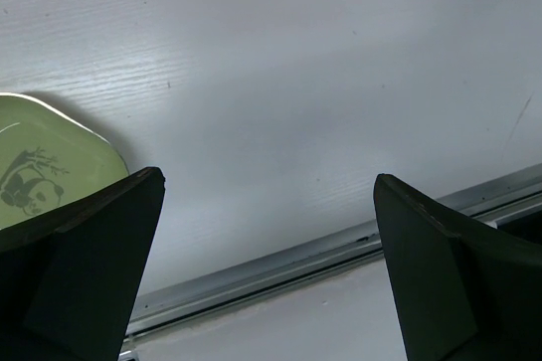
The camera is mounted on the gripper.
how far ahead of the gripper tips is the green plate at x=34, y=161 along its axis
10.5 cm
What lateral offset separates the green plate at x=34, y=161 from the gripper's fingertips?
left: 20.3 cm
